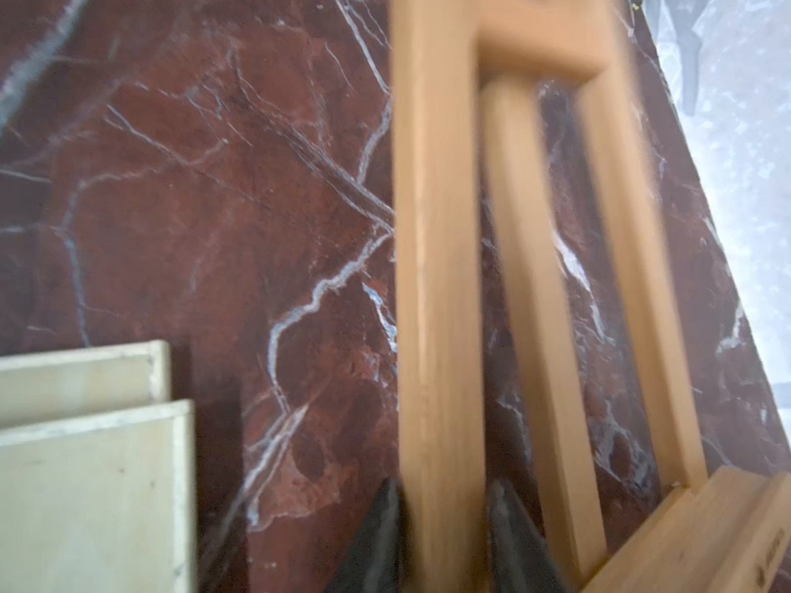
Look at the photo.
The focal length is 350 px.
Measured sideways from the fingers, the position of the stacked boards at x=65, y=490 is 89 millimeters left.
